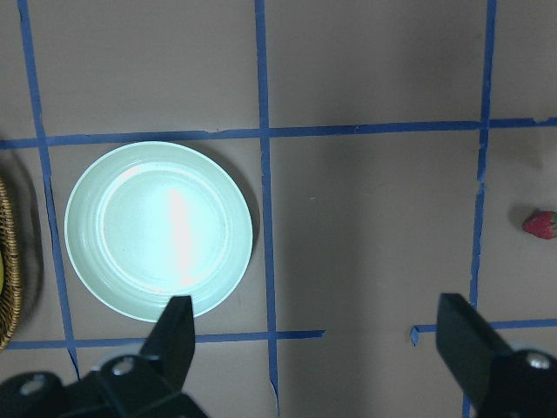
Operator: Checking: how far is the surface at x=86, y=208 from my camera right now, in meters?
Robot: About 0.436 m from the camera.
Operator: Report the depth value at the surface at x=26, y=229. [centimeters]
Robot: Approximately 45.1 cm.
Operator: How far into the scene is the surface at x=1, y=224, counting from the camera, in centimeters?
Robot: The surface at x=1, y=224 sits about 43.2 cm away.
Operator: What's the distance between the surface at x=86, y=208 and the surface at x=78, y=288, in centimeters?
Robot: Best guess: 10.1 cm.
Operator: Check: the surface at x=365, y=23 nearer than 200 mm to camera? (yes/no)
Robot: no
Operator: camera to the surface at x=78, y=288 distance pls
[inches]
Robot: 18.4 in or so.
